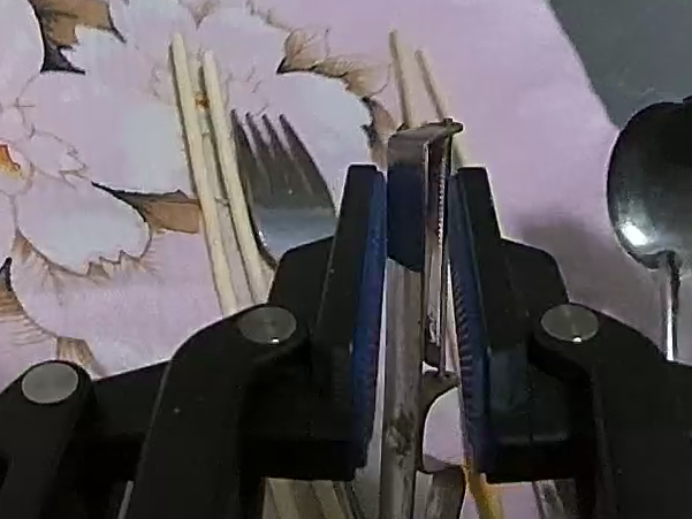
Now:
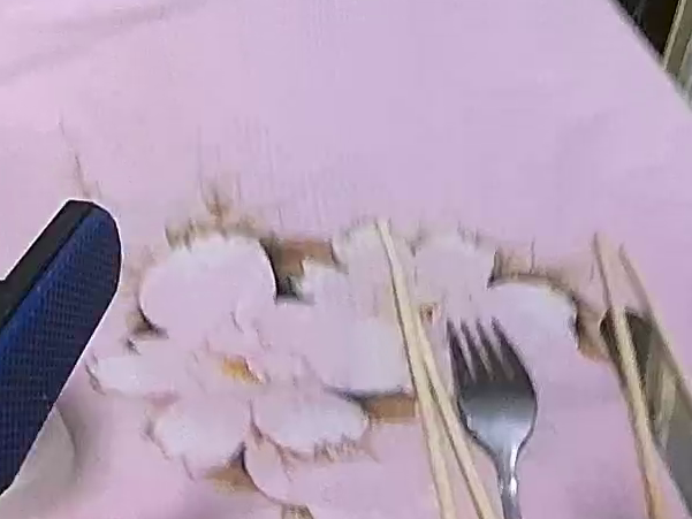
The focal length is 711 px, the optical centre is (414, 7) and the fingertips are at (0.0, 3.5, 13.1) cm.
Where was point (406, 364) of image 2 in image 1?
[185, 158]
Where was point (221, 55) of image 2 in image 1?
out of view
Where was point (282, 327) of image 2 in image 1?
[49, 106]
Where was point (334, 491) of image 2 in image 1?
[112, 319]
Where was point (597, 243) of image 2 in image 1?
[394, 43]
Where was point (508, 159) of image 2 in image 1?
out of view
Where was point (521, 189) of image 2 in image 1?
out of view
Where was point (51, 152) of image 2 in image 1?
out of view
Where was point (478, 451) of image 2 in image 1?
[270, 271]
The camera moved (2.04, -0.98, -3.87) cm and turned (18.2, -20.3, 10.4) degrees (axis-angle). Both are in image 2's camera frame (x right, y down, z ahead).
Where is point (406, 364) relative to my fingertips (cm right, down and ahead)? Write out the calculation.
Same point in image 1: (185, 158)
Lens distortion: too large to triangulate
Estimated depth ≈ 22.7 cm
Right of the camera ≈ -0.3 cm
Down from the camera ≈ 12.5 cm
Offset = (right, down, depth) − fingertips = (-0.3, 12.5, 22.7) − (0.0, 3.5, 13.1) = (-0.3, 9.0, 9.6) cm
Is that point where the fingertips would close? no
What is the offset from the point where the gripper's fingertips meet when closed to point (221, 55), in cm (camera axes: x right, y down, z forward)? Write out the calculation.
Same point in image 1: out of view, so can't triangulate
Estimated depth ≈ 37.5 cm
Right of the camera ≈ -10.4 cm
Down from the camera ≈ 2.6 cm
Offset = (right, down, depth) − fingertips = (-10.4, 2.6, 37.5) − (0.0, 3.5, 13.1) = (-10.4, -0.9, 24.4) cm
Is that point where the fingertips would close? no
